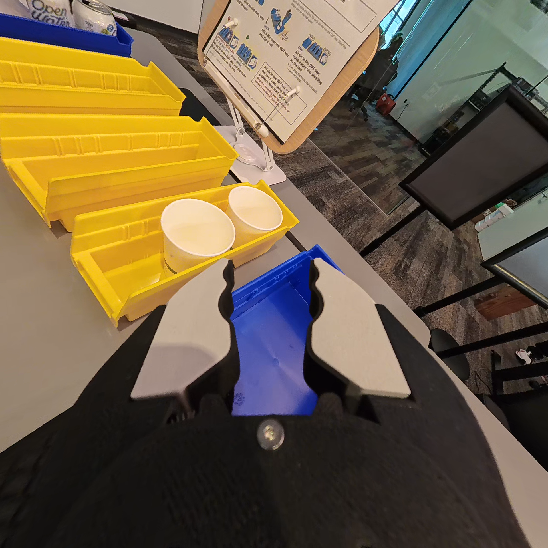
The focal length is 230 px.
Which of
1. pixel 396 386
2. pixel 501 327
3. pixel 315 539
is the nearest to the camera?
pixel 315 539

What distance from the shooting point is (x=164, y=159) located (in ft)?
1.413

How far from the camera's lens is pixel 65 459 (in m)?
0.049

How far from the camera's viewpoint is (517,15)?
396.1 centimetres

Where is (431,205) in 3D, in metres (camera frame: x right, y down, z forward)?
(0.534, -0.230, 0.777)

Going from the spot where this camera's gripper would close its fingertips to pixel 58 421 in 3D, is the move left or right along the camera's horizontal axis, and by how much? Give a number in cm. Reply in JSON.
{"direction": "left", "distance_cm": 20.3}

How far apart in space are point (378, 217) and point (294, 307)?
2.498 m

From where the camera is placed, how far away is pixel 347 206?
2.353 m

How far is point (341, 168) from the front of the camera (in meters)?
2.810

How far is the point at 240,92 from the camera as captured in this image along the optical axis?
45.2 centimetres

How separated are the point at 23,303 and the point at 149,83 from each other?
469 mm

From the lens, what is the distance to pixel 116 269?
0.320 metres

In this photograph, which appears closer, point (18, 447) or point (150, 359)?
point (150, 359)

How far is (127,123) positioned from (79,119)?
60 millimetres

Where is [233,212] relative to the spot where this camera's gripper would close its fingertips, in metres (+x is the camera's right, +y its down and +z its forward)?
(-0.055, -0.080, 0.177)

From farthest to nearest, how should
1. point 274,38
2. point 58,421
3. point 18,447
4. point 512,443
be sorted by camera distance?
point 512,443 → point 274,38 → point 58,421 → point 18,447

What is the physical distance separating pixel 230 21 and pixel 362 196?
2.500m

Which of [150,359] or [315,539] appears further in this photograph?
[150,359]

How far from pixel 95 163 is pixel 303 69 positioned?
0.374m

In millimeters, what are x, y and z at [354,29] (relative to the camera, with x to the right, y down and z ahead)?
(124, -375, 352)

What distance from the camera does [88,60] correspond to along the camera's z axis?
380 millimetres

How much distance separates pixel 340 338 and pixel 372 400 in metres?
0.021

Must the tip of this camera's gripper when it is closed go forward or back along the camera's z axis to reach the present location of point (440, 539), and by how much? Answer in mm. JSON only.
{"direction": "back", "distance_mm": 108}

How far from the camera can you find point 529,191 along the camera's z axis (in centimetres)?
378.2

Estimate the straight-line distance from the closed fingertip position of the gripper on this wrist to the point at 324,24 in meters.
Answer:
0.461

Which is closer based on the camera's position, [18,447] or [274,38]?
[18,447]

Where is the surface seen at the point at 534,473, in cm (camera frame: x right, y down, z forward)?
(59.1, 45.2, 52.1)
